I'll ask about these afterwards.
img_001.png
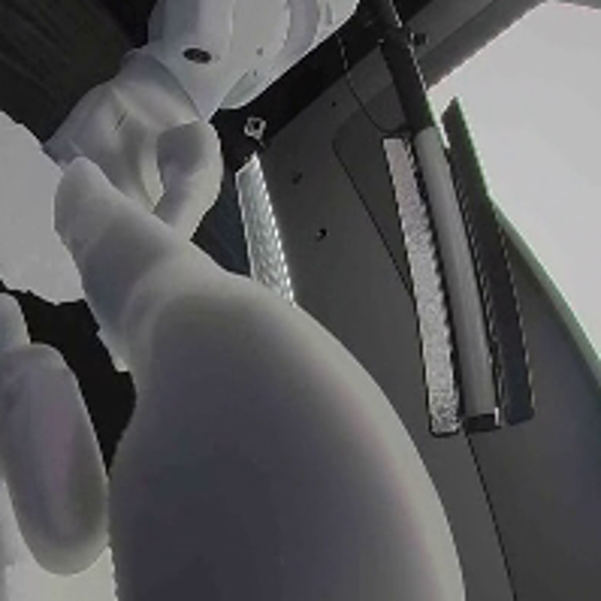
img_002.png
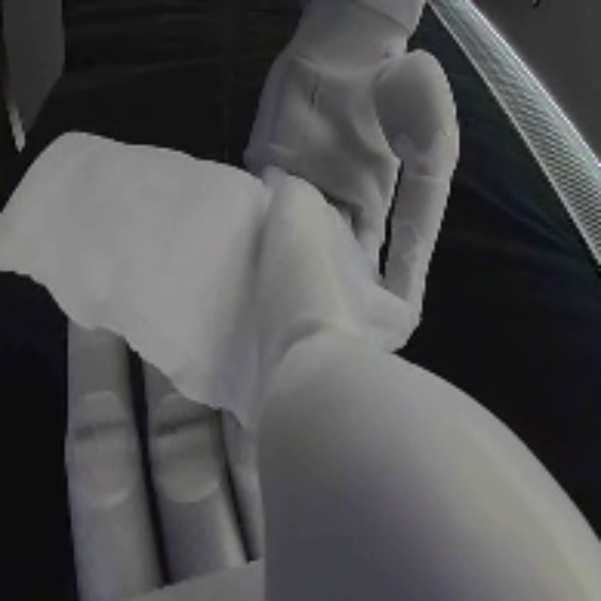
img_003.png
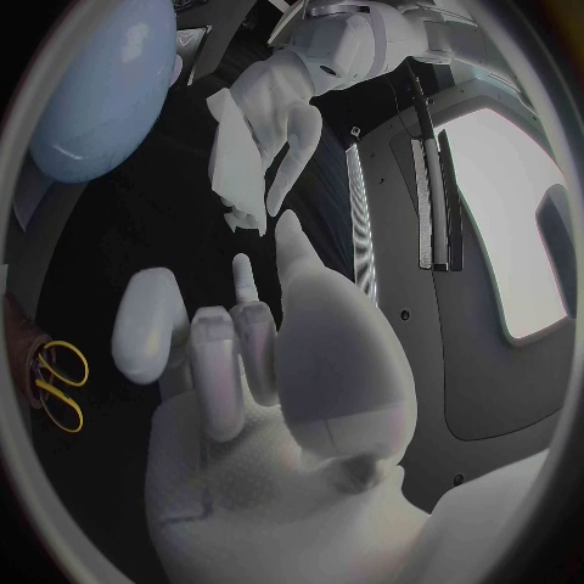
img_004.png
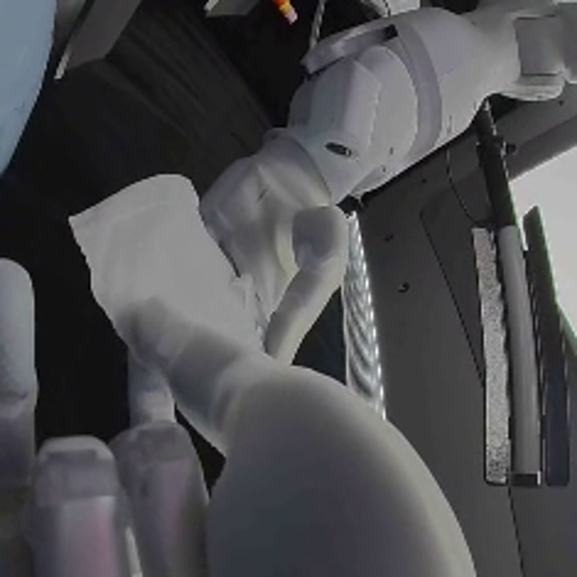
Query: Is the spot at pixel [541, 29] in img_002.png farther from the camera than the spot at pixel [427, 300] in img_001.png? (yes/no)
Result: yes
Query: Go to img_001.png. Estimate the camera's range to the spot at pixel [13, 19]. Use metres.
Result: 1.124 m
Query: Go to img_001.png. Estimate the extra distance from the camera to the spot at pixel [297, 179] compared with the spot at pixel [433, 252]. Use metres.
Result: 1.994 m
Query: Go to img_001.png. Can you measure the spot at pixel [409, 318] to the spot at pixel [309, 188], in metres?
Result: 1.025 m
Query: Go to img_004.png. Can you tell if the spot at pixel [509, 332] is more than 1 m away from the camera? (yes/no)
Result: no
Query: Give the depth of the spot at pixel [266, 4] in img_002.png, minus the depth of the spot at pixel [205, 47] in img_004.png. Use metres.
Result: -0.329 m
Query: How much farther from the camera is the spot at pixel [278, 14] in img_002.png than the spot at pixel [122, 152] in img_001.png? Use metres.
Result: 1.475 m
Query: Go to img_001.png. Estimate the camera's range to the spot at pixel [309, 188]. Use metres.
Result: 2.479 m
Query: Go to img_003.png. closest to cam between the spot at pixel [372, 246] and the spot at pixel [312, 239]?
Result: the spot at pixel [312, 239]
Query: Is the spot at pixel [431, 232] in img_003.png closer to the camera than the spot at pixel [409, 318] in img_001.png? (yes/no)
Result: yes
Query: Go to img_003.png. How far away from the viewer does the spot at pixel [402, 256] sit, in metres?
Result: 1.267 m
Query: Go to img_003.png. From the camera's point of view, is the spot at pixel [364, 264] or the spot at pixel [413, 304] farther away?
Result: the spot at pixel [364, 264]
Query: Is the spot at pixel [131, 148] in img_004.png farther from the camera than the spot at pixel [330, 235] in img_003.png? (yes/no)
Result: no
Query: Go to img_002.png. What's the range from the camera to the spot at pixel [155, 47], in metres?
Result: 1.313 m
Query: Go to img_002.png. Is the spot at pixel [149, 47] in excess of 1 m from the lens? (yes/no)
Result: yes
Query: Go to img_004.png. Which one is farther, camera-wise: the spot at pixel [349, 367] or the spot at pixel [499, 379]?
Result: the spot at pixel [349, 367]
